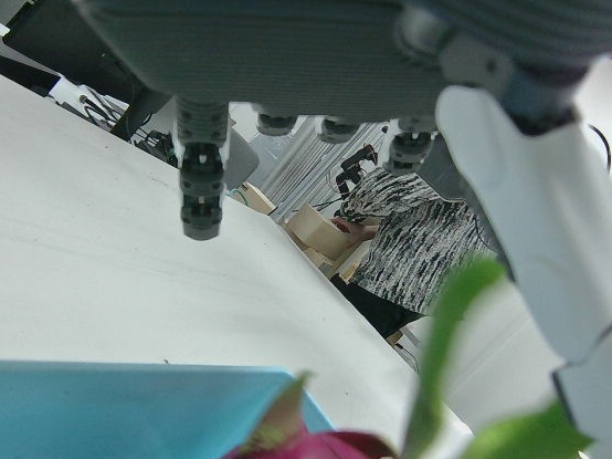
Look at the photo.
Which is the more distant of the surface at [0, 288] and the surface at [608, 233]? Answer: The surface at [0, 288]
At what distance from the camera does the surface at [407, 42] appear (metres)? A rough figure will do. Answer: 0.08 meters
Tell me the distance from the viewpoint to the surface at [107, 154]. Report lengths in metres. A rough figure will do. Answer: 0.80 meters
